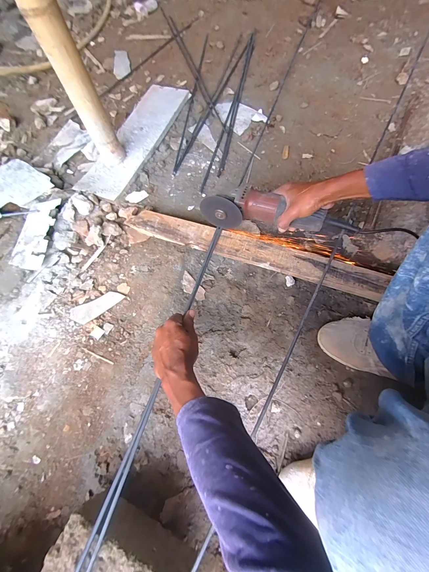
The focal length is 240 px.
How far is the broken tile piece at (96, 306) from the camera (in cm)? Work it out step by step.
Edge pixels: (71, 319), (122, 294)
Physical span: about 13.6 cm
Span in the image = sqrt((122 - 71)^2 + (319 - 294)^2) = 57 px
Distance from the camera = focal length * physical span / span in the image = 240 * 13.6 / 57 = 57.3 cm
